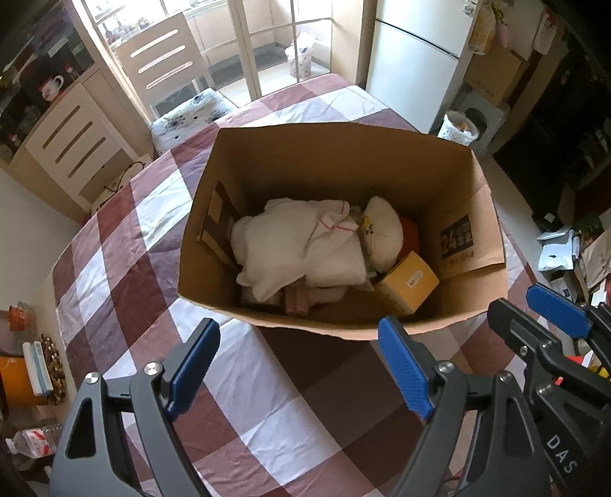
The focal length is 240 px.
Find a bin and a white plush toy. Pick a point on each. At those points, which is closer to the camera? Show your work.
Bin: pixel (458, 130), depth: about 93.5 cm
White plush toy: pixel (386, 233), depth: about 20.4 cm
Depths: 20.4 < 93.5
Closer: white plush toy
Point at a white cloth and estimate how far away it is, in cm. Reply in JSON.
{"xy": [302, 245], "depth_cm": 20.4}
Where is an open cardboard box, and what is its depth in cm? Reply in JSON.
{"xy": [306, 161], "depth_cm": 20.0}
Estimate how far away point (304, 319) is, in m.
0.26
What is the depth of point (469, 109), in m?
0.98
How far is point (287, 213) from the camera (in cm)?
21.3
